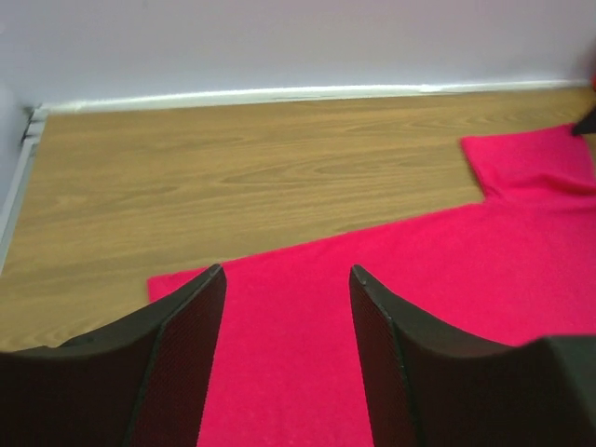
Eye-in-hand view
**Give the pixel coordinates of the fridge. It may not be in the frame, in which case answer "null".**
null

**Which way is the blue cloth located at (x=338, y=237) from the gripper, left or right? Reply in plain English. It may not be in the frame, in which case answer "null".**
null

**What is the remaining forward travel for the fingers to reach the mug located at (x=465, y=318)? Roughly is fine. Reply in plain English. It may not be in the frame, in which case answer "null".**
null

